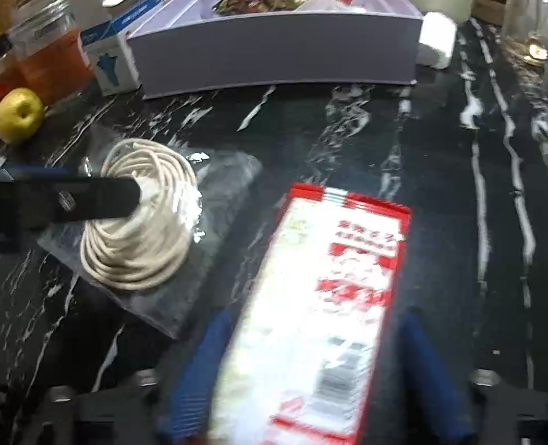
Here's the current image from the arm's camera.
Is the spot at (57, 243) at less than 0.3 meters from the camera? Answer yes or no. Yes.
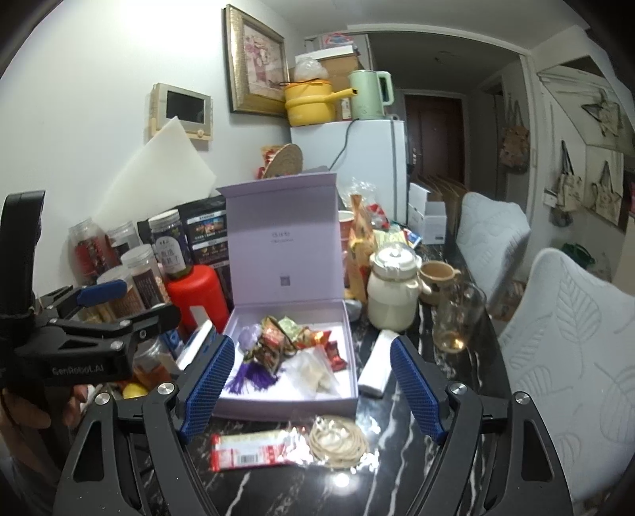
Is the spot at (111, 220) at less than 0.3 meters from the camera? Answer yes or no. No.
